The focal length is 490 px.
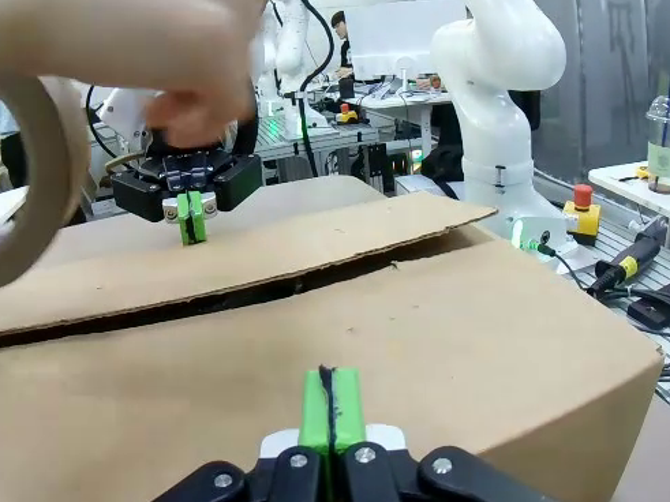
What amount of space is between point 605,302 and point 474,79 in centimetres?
38.1

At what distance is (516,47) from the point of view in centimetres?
59.3

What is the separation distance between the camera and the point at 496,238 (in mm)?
298

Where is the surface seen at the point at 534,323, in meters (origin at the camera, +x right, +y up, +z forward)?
(0.090, -0.032, 0.208)

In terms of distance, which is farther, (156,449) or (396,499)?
(156,449)

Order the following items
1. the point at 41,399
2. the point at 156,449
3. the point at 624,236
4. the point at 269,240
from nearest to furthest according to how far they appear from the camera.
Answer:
the point at 156,449 < the point at 41,399 < the point at 269,240 < the point at 624,236

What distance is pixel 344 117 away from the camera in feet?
8.06

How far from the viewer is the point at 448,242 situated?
1.036 ft

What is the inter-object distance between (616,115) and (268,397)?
3.48 meters

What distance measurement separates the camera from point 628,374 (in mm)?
169

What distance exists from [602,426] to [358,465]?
0.412 feet

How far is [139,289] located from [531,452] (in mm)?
209

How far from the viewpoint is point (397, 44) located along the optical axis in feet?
7.28

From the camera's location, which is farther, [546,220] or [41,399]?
[546,220]

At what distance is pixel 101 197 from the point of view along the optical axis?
4.28m

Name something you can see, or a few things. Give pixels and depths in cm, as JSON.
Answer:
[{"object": "box", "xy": [272, 362], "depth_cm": 19.9}]

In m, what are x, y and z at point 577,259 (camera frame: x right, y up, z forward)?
(0.407, -0.014, 0.758)

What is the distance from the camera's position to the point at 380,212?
13.74 inches
